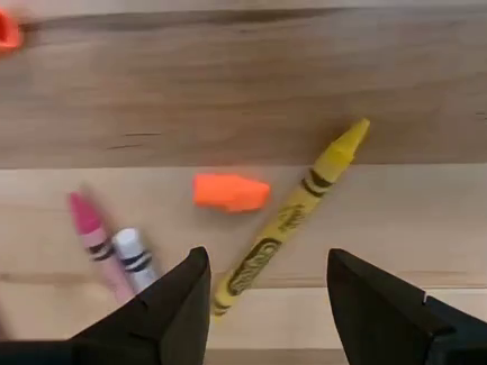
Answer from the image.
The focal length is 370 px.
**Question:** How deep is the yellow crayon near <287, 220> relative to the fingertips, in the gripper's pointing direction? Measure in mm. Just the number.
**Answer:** 15

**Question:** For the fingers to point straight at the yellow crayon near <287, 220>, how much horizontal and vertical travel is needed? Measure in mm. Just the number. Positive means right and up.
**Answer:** (+5, +7)

